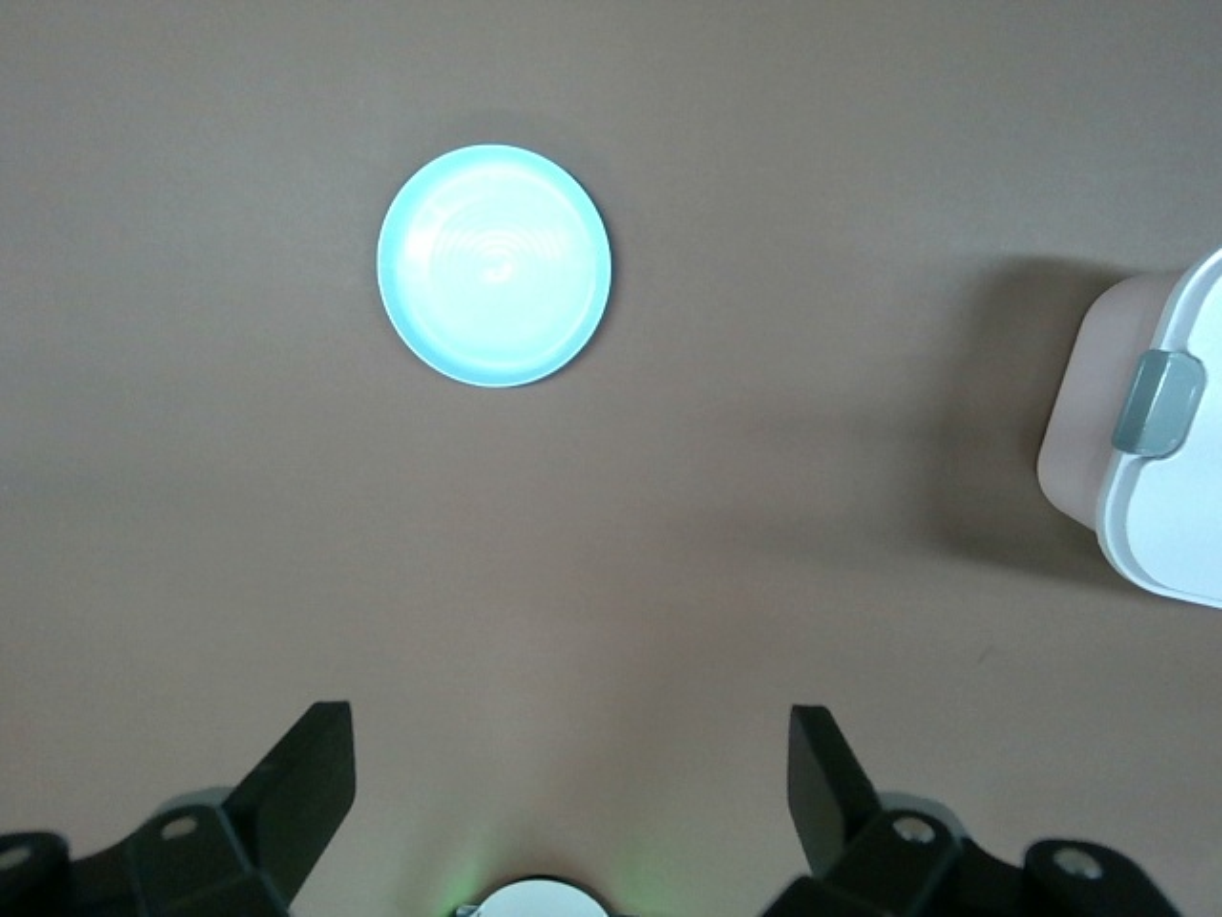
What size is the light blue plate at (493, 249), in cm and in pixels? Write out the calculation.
True size ≈ 18.5 cm
Edge pixels: (494, 146), (494, 386)
Size in pixels = 386 - 146 = 240 px
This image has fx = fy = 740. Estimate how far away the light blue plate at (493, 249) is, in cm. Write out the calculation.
Distance from the camera = focal length · true size / size in pixels = 740 · 18.5 / 240 = 57.0 cm
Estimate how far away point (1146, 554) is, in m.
0.472
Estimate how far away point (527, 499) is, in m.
0.637
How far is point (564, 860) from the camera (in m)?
0.713
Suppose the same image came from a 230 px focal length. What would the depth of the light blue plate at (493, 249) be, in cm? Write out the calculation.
Distance from the camera = focal length · true size / size in pixels = 230 · 18.5 / 240 = 17.7 cm
